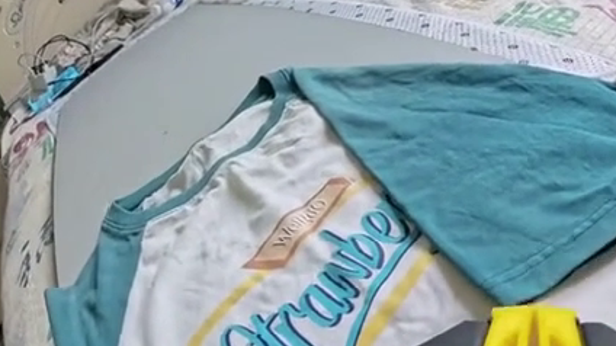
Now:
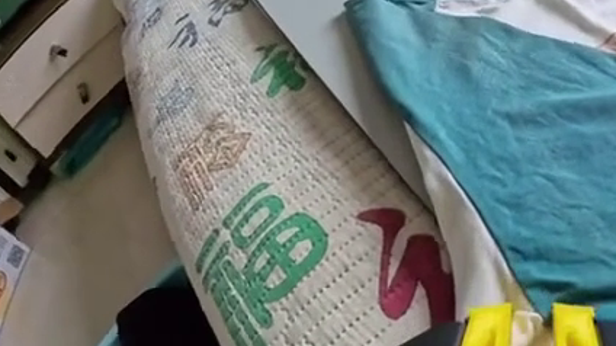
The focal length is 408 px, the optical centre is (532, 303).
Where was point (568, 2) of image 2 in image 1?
[252, 186]
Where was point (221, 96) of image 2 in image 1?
out of view
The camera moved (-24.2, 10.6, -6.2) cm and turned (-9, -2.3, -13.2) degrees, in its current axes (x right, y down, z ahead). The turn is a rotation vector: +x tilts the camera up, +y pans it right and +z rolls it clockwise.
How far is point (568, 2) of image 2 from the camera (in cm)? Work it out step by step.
Match in image 1: (252, 186)
Lens distortion: too large to triangulate
Depth ≈ 35.6 cm
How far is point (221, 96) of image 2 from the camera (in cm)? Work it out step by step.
Match in image 1: out of view, so can't triangulate
Depth ≈ 31.7 cm
